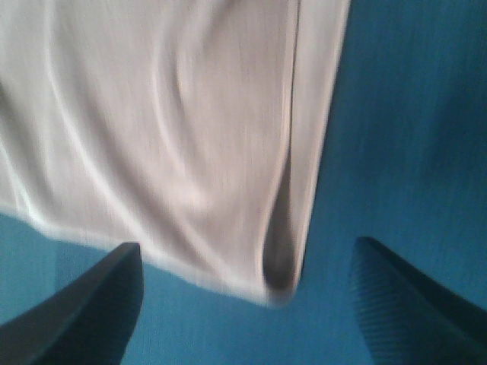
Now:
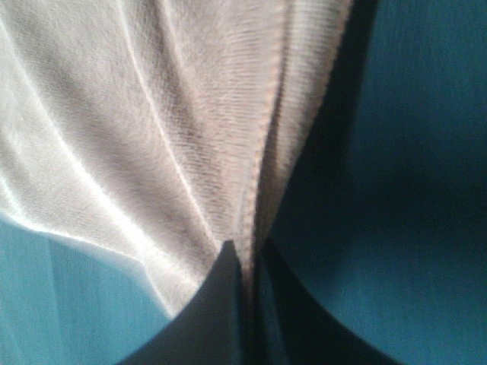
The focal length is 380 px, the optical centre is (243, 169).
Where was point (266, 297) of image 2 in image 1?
on the gripper
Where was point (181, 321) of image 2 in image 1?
on the gripper
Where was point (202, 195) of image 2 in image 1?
[207, 244]
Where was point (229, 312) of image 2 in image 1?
on the gripper
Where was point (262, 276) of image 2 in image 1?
on the gripper
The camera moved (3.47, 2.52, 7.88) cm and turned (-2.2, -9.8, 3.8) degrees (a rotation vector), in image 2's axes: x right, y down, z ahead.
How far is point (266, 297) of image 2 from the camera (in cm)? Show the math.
In image 1: it moves with the camera, so can't triangulate
Depth ≈ 8.4 cm
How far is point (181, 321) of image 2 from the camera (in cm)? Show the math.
In image 1: it moves with the camera, so can't triangulate
Depth ≈ 7.4 cm
